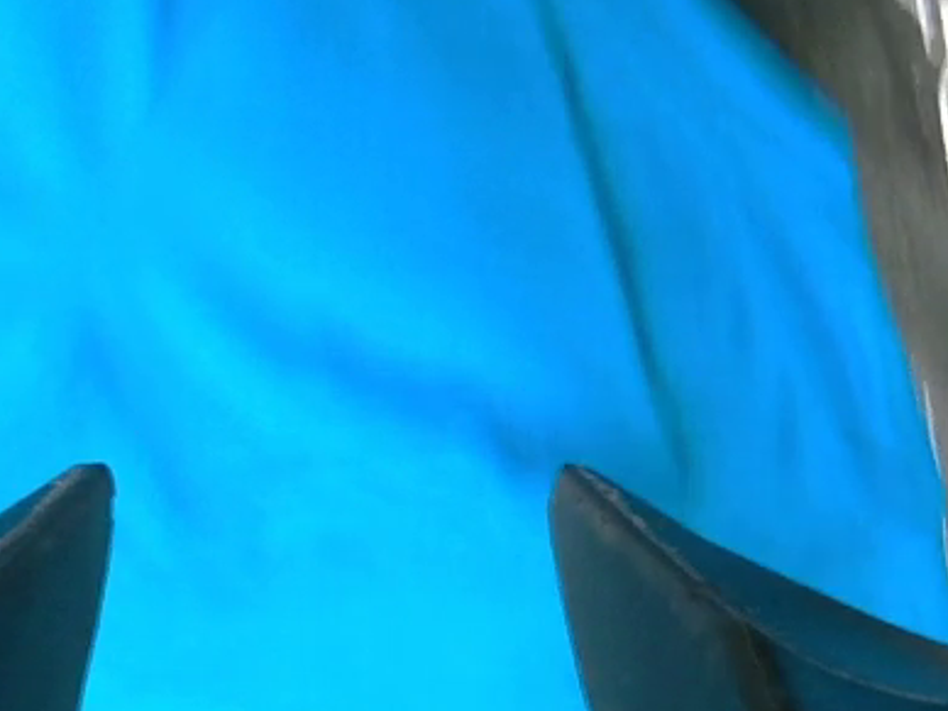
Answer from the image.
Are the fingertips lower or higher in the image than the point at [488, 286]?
lower
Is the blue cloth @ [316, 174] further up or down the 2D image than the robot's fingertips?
up
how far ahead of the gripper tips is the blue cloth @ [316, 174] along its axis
12.3 cm
